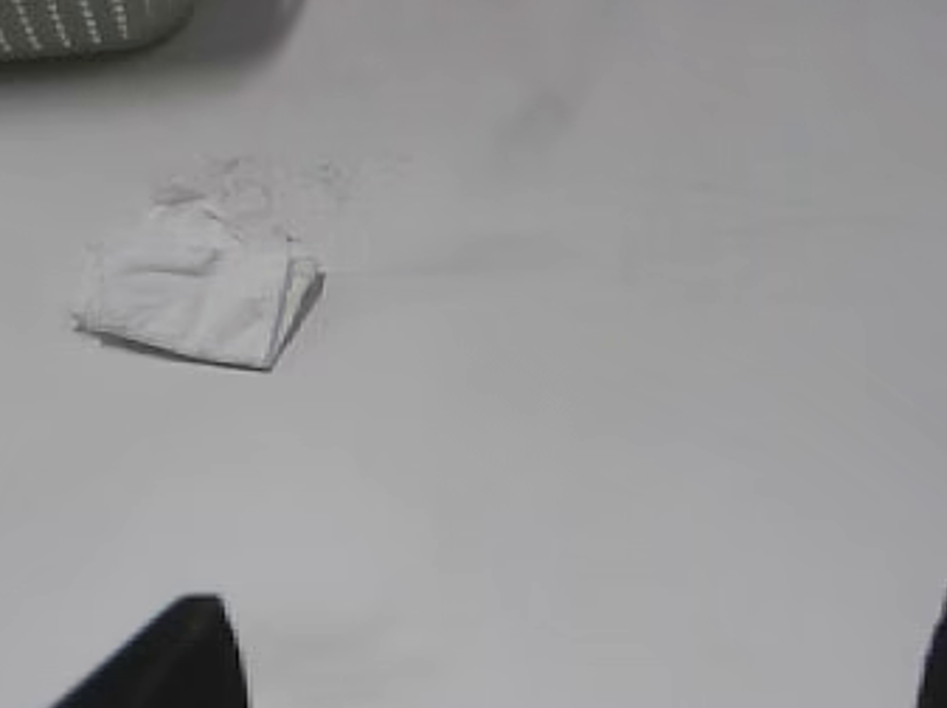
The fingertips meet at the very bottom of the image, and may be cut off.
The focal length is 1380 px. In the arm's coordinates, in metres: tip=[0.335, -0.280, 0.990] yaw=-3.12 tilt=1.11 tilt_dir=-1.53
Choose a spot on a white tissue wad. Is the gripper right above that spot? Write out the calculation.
White tissue wad: at (209, 285)
Going straight down, the gripper lands: below the picture
Offset right in the picture ≈ -0.120 m
Offset up in the picture ≈ 0.246 m
Picture right, in the arm's axes = (cos(yaw), sin(yaw)) = (cos(-3.12), sin(-3.12)) = (-1.000, -0.022)
Picture up, in the arm's axes = (-sin(yaw), cos(yaw)) = (0.022, -1.000)
Move = offset right × picture right + offset up × picture up = -0.120 × (-1.000, -0.022) + 0.246 × (0.022, -1.000) = (0.125, -0.243) m
Goal = tip + move = (0.335, -0.280) + (0.125, -0.243) = (0.460, -0.523) m
Distance to move = √(0.125² + (-0.243)²) = 0.273 m
Lined up (within 0.02 m)? 0.273 ≥ 0.02, so no
